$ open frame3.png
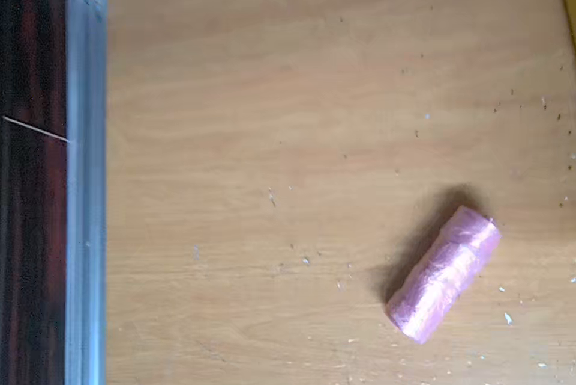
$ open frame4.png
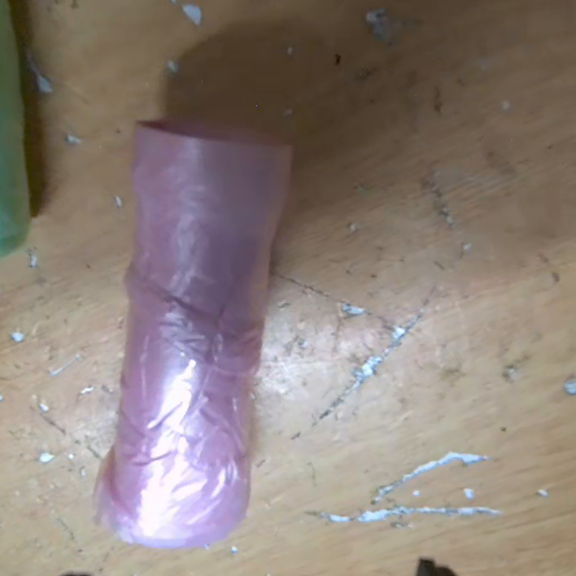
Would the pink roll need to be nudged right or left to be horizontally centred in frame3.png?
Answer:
left
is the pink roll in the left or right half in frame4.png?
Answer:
left
